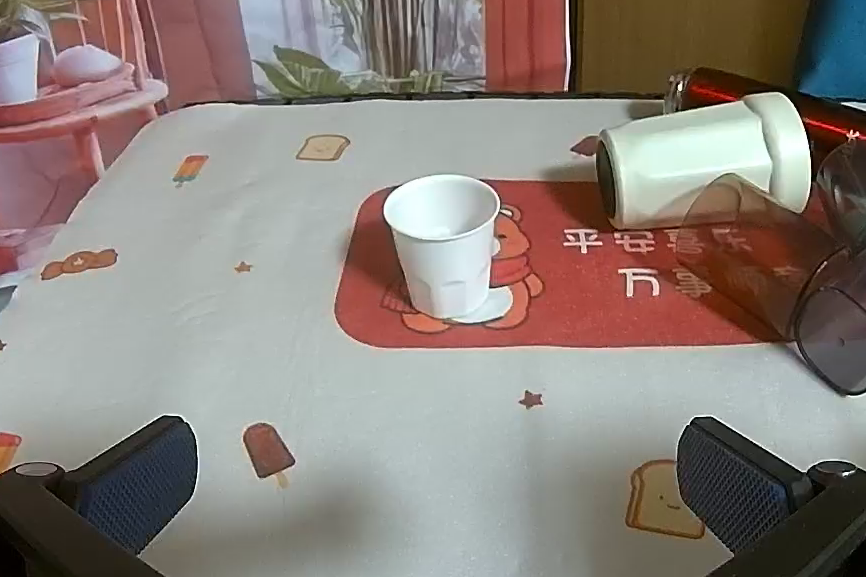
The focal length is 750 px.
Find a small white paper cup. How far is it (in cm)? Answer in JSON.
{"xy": [443, 244], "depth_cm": 39.7}
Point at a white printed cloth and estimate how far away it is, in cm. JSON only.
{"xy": [271, 374], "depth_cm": 40.8}
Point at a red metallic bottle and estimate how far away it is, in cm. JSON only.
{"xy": [842, 122], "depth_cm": 50.1}
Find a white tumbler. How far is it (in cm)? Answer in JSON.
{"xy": [706, 159], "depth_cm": 45.1}
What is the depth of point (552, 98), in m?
0.67
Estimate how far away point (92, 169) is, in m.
0.88
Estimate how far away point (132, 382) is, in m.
0.40
